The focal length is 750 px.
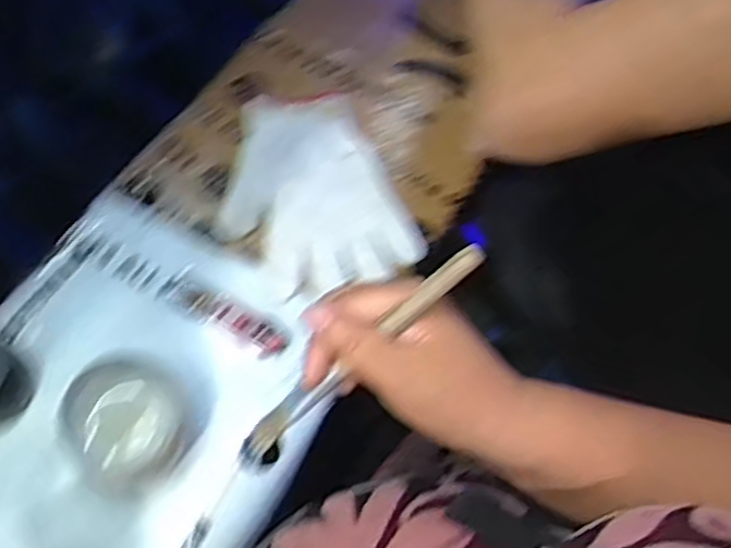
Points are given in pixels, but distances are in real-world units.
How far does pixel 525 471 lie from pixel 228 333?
0.257 meters

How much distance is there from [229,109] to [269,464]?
1.032 ft

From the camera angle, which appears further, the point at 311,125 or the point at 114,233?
the point at 311,125

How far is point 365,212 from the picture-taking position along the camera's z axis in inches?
24.63

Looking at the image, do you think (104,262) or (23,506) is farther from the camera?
(104,262)

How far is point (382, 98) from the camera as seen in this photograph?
0.698 meters

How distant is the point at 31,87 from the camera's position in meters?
0.648

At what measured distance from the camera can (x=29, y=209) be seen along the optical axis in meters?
0.625

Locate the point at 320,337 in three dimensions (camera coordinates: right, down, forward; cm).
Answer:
(-2.3, 3.1, 37.5)

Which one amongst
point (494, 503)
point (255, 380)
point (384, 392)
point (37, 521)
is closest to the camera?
point (384, 392)

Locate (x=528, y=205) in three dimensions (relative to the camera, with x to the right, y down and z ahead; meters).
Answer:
(0.158, -0.069, 0.769)

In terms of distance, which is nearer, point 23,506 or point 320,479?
point 23,506

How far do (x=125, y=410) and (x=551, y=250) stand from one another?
0.473 m

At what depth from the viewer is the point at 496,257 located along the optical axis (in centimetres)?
82.7

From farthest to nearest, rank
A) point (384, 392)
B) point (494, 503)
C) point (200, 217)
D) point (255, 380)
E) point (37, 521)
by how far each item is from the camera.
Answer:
1. point (200, 217)
2. point (255, 380)
3. point (37, 521)
4. point (494, 503)
5. point (384, 392)

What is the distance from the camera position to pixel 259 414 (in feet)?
1.770

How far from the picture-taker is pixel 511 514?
412 millimetres

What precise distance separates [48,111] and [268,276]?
0.279 meters

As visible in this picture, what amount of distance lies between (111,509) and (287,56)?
412mm

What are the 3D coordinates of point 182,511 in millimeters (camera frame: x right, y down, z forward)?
(-126, 163, 506)

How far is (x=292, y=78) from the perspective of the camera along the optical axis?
66.3cm

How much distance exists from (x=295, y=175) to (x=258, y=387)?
7.15 inches

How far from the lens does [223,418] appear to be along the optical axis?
0.537 metres
